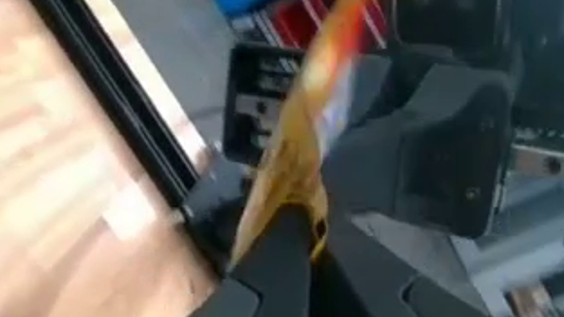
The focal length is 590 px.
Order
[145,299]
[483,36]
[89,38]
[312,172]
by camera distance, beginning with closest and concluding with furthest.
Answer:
[312,172]
[483,36]
[145,299]
[89,38]

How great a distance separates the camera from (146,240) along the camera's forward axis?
593 millimetres

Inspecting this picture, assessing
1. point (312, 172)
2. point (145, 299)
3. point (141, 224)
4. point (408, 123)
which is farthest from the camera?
point (141, 224)

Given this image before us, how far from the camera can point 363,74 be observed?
0.218 m

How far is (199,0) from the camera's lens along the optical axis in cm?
403.2

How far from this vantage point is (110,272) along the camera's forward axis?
0.518 metres

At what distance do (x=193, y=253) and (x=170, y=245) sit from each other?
0.042 m

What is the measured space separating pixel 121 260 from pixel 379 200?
1.345ft

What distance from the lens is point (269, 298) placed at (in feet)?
0.229

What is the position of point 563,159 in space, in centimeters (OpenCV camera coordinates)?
(9.5, 0.0, 20.1)

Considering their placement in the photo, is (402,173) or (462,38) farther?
(462,38)

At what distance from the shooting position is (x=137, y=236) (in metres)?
0.580

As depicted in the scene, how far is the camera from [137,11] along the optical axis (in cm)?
301.5

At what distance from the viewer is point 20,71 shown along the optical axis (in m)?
0.534

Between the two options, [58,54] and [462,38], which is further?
[58,54]

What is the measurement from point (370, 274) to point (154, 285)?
52.2 centimetres

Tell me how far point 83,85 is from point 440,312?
24.00 inches

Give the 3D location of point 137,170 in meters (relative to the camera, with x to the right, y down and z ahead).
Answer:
(-0.160, 0.013, 0.642)

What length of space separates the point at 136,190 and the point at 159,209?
0.039 metres

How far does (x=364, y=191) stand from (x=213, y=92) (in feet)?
10.909

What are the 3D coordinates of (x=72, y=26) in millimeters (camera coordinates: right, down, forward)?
(-230, -145, 624)

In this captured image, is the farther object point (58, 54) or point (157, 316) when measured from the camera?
point (58, 54)

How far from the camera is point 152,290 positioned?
560 millimetres
